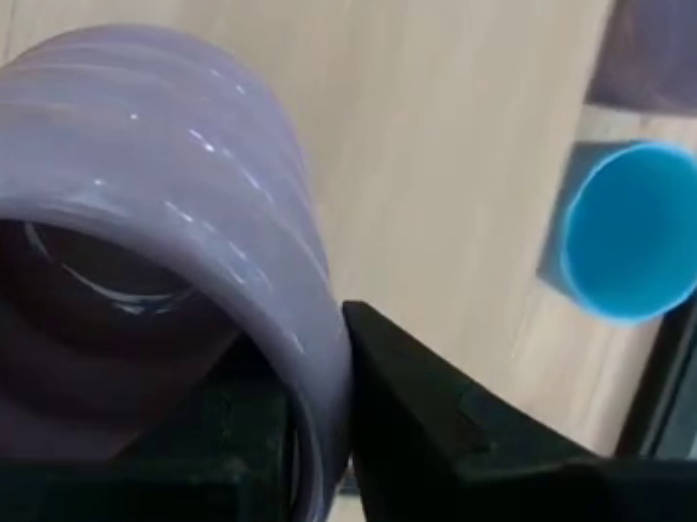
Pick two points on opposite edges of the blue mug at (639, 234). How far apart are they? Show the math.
True span ≈ 8.7 cm
Endpoints: (617, 319), (663, 144)
Apparent span = √((663 − 617)² + (319 − 144)²) = 181 px
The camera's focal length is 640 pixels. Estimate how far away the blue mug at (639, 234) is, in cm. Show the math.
Depth = focal length × true span ÷ apparent span = 640 × 8.7 ÷ 181 = 30.8 cm
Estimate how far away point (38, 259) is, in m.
0.150
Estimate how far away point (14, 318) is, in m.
0.141
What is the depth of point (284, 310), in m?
0.079
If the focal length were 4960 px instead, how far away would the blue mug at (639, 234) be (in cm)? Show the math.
Depth = focal length × true span ÷ apparent span = 4960 × 8.7 ÷ 181 = 238.4 cm
